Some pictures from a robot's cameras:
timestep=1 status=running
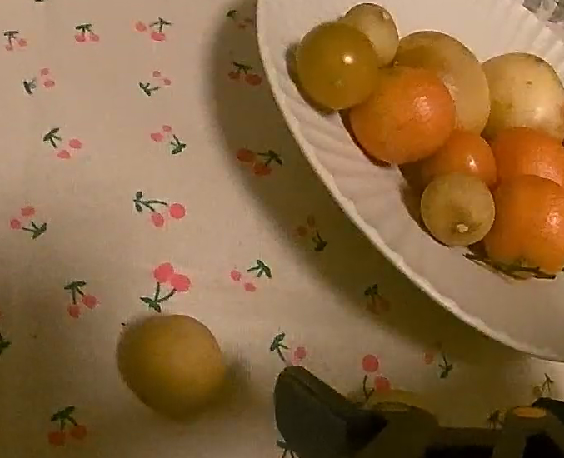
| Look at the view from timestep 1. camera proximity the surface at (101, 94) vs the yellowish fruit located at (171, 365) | yellowish fruit located at (171, 365) |
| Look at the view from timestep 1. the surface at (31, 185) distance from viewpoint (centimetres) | 20 |
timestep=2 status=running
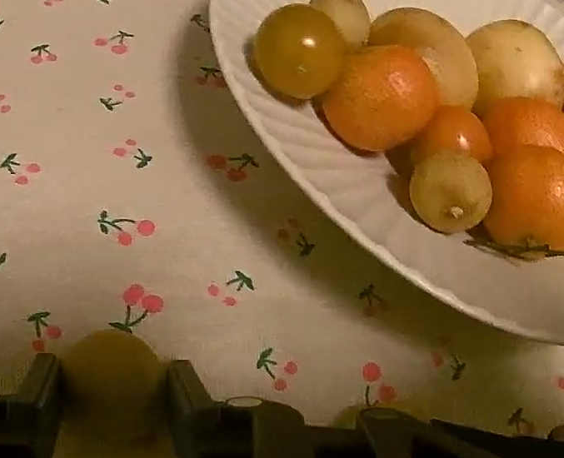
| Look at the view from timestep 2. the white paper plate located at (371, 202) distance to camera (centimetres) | 18 |
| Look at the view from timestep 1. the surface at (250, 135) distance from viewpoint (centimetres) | 24 |
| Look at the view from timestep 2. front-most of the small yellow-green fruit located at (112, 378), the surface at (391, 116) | small yellow-green fruit located at (112, 378) |
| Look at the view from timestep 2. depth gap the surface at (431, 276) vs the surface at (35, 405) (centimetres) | 6 |
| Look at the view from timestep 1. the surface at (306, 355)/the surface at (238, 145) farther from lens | surface at (238, 145) |
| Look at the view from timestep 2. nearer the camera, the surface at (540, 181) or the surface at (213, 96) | surface at (540, 181) |
